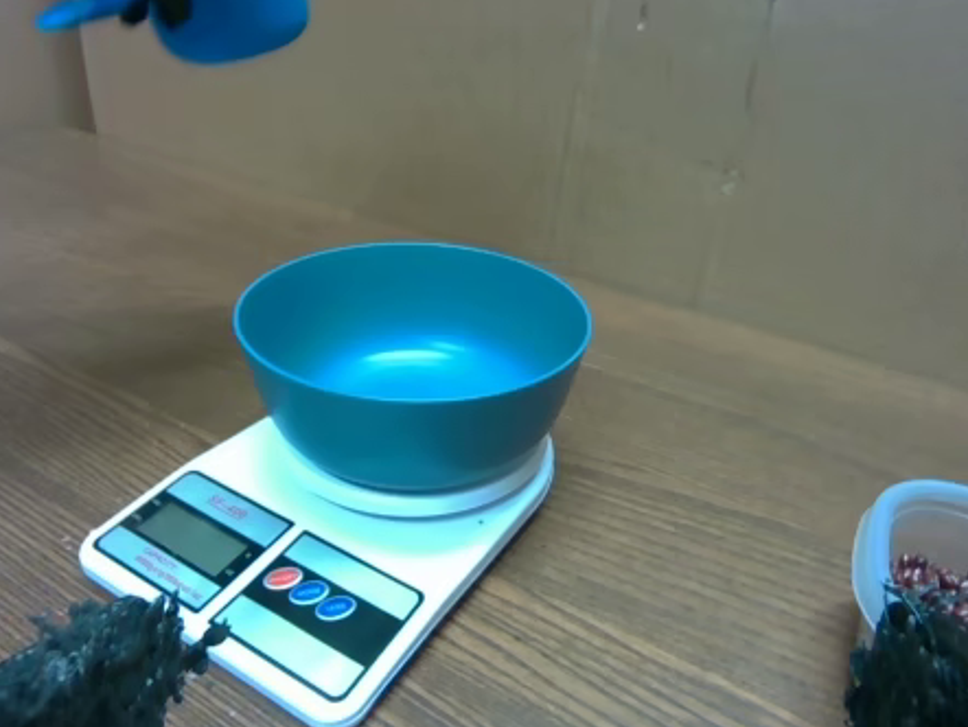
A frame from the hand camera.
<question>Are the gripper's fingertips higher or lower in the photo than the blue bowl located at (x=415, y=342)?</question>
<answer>lower</answer>
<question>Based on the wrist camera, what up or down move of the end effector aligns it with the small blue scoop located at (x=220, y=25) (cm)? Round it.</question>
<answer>up 8</answer>
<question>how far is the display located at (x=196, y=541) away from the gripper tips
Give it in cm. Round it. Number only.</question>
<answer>26</answer>
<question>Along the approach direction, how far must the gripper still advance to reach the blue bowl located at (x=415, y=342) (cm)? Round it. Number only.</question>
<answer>32</answer>
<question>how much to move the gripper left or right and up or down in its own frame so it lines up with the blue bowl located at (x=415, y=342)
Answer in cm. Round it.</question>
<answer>left 7 / down 9</answer>
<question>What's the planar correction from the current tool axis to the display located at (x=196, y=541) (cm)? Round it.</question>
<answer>left 15 / down 12</answer>
